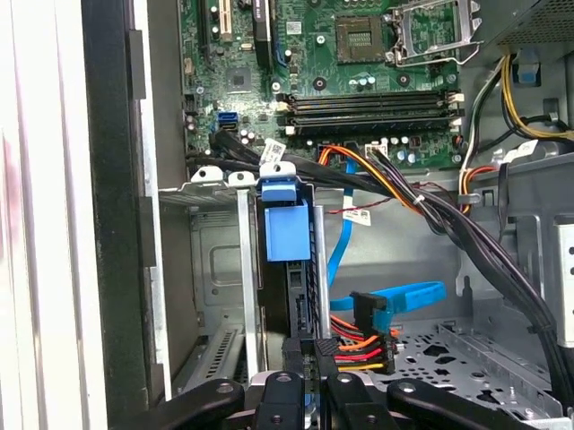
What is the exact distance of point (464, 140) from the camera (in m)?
0.314

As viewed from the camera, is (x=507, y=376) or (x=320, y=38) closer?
(x=507, y=376)

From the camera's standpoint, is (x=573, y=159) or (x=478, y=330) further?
(x=478, y=330)

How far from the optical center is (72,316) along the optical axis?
0.326m

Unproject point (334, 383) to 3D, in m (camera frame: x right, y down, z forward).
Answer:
(0.016, 0.052, 0.112)

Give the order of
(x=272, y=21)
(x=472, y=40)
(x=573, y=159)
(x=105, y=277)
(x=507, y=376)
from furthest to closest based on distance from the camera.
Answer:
(x=472, y=40), (x=272, y=21), (x=507, y=376), (x=573, y=159), (x=105, y=277)

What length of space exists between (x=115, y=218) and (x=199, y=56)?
21.1 cm

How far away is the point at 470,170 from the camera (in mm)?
300

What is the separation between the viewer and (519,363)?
246 millimetres

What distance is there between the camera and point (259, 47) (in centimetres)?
26.1

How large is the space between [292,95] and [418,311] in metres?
0.227

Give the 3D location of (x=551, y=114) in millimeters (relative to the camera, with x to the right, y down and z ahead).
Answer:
(245, -97, 324)

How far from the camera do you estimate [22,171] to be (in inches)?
12.82

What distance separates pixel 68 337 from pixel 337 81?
0.339m

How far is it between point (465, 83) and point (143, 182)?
11.96 inches

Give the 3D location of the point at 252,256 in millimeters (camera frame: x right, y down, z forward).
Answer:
(-16, 19, 176)

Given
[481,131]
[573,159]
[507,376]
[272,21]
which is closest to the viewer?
[573,159]

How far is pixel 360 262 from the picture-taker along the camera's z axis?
1.086ft

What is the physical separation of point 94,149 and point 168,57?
0.479 ft

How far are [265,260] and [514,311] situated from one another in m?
0.211

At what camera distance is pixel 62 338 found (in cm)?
32.6

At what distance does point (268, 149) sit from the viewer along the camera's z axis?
242mm
